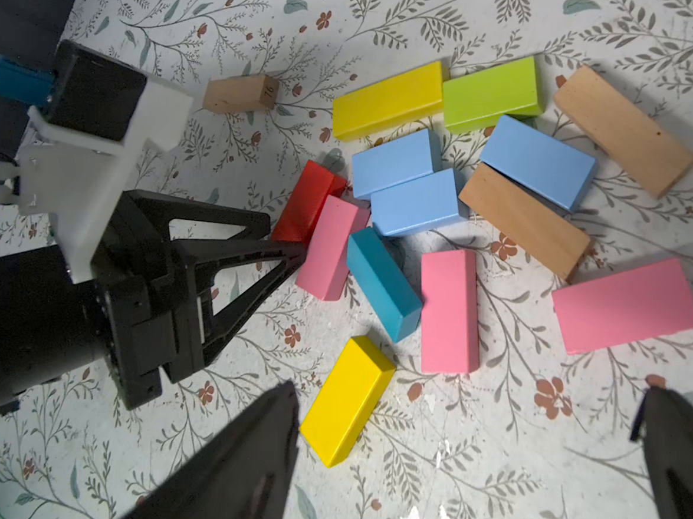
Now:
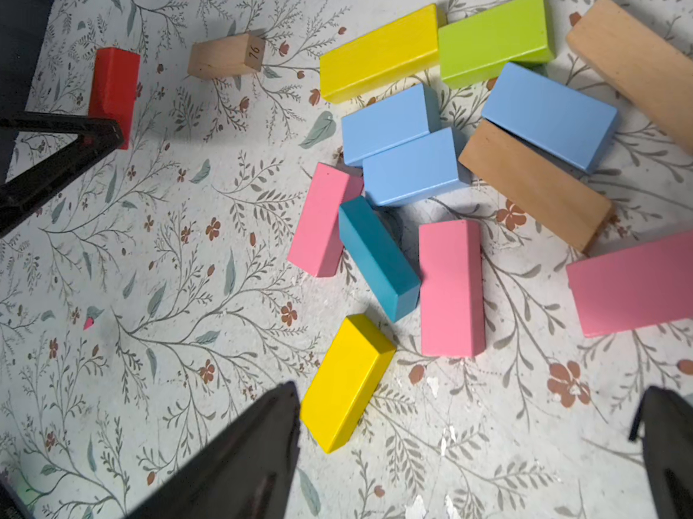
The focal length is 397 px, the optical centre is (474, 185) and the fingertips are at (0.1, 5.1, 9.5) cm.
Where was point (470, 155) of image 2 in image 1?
[469, 193]
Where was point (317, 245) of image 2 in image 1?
[325, 271]
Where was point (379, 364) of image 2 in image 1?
[381, 382]
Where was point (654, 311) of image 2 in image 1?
[626, 332]
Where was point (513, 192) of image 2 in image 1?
[506, 227]
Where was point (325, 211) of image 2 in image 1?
[335, 240]
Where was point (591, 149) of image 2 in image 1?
[573, 191]
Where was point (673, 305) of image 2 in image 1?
[642, 326]
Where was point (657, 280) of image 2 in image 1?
[629, 305]
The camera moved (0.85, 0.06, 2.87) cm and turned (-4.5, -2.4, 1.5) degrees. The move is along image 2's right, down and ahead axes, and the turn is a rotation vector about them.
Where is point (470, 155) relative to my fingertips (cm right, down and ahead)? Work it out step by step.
Match in image 1: (469, 193)
Lens distortion: small
Without the rotation = (469, 193) rotated by (4.5, 2.4, -1.5) degrees = (485, 162)
Shift in x = 485 - 470 = 15 px
Pixels from centre = 485 - 474 = 11 px
Depth = (focal length * move right - pixels from centre * move ahead) / shift = (397 * 0.85 - 11 * 2.87) / 15 = (337.45 - 31.57) / 15 = 305.88 / 15 = 20.4 cm
Right of the camera = (x - centre x) * depth / focal length = (470 - 474) * 20.4 / 397 = -0.2 cm
Down from the camera = (y - centre y) * depth / focal length = (155 - 185) * 20.4 / 397 = -1.5 cm
From the fingertips = (right, down, depth) - fingertips = (-0.2, -1.5, 20.4) - (0.1, 5.1, 9.5) = (-0.3, -6.6, 10.9) cm
Between the fingers? no
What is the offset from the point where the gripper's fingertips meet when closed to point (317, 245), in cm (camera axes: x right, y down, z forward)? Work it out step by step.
Match in image 1: (325, 271)
Lens distortion: small
Without the rotation = (325, 271) rotated by (4.5, 2.4, -1.5) degrees = (347, 241)
Shift in x = 347 - 317 = 30 px
Pixels from centre = 347 - 474 = -127 px
Depth = (focal length * move right - pixels from centre * move ahead) / shift = (397 * 0.85 - (-127) * 2.87) / 30 = (337.45 - (-364.49)) / 30 = 701.94 / 30 = 23.4 cm
Right of the camera = (x - centre x) * depth / focal length = (317 - 474) * 23.4 / 397 = -9.3 cm
Down from the camera = (y - centre y) * depth / focal length = (245 - 185) * 23.4 / 397 = 3.5 cm
From the fingertips = (right, down, depth) - fingertips = (-9.3, 3.5, 23.4) - (0.1, 5.1, 9.5) = (-9.4, -1.6, 13.9) cm
Between the fingers? no
